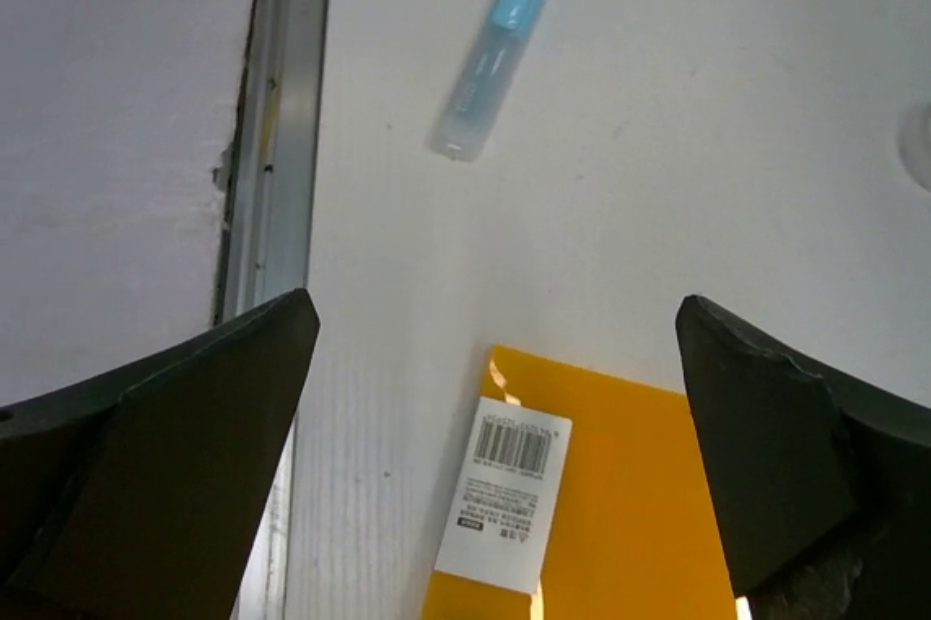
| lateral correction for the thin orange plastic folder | Right: 54 mm. |
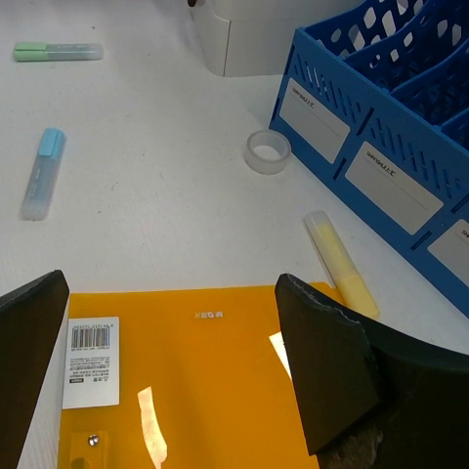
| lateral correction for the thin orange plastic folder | Right: 22 mm. |
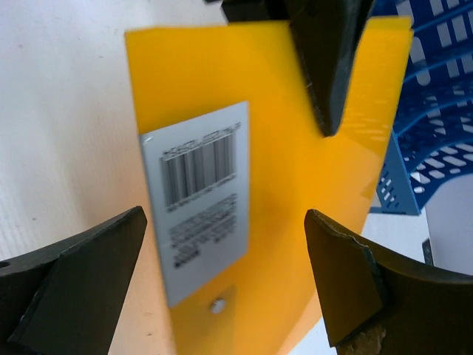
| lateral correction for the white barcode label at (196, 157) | Left: 8 mm. |
